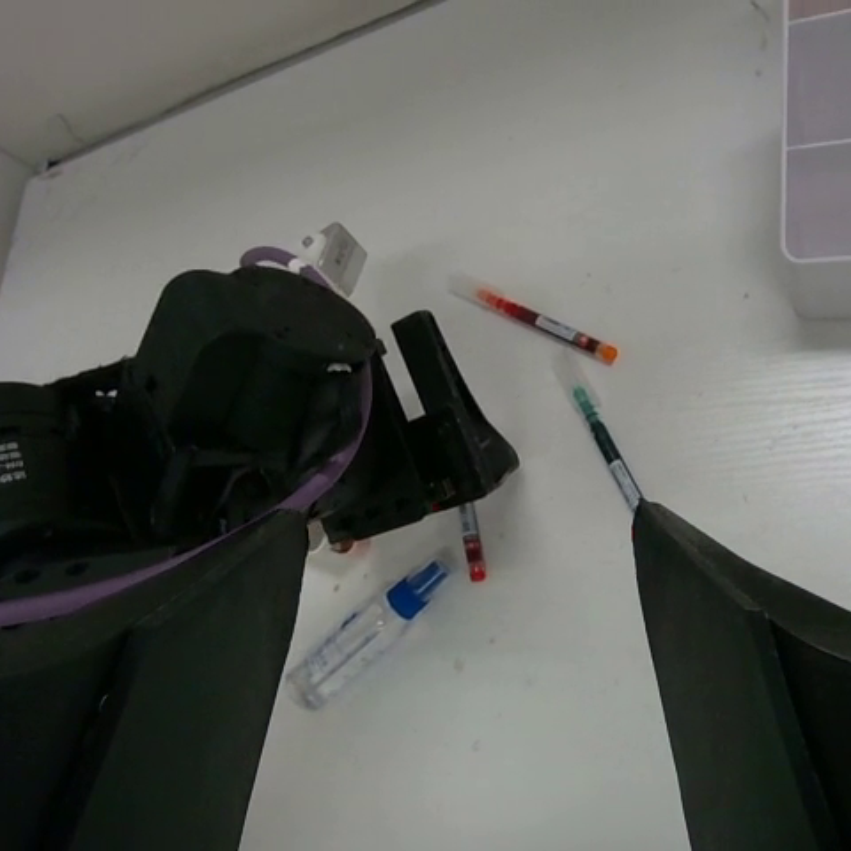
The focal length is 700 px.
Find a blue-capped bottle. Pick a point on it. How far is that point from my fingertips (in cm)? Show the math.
Where the fingertips would meet: pixel (468, 521), depth ≈ 14.9 cm
Blue-capped bottle: pixel (380, 621), depth ≈ 42.9 cm
Ahead = object depth - fingertip depth = 42.9 - 14.9 = 28.0 cm
Right of the fingertips ≈ -6.4 cm
Down from the fingertips ≈ 9.8 cm
Straight-line distance = sqrt(ahead^2 + right^2 + down^2) = sqrt(28.0^2 + (-6.4)^2 + 9.8^2) = 30.3 cm
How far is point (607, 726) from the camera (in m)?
0.379
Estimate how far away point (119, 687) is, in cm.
7.6
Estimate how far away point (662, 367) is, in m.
0.419
